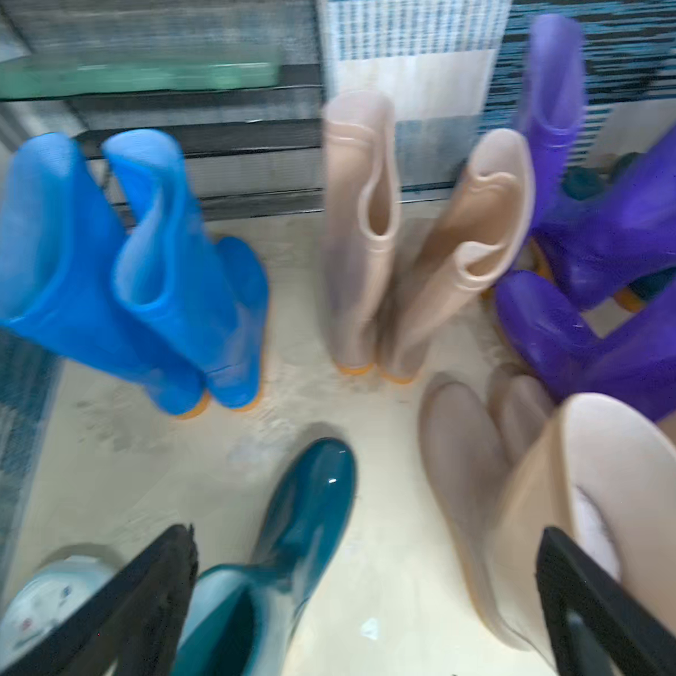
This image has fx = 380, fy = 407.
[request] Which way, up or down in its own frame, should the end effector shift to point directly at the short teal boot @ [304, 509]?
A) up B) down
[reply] B) down
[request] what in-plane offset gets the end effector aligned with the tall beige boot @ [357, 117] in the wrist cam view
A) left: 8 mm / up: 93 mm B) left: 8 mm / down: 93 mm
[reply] A) left: 8 mm / up: 93 mm
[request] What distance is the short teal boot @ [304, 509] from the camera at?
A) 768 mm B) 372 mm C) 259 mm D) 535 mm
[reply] B) 372 mm
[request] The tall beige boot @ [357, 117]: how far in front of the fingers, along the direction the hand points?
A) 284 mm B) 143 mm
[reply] A) 284 mm
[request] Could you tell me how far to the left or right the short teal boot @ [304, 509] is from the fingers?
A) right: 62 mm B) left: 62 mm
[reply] B) left: 62 mm
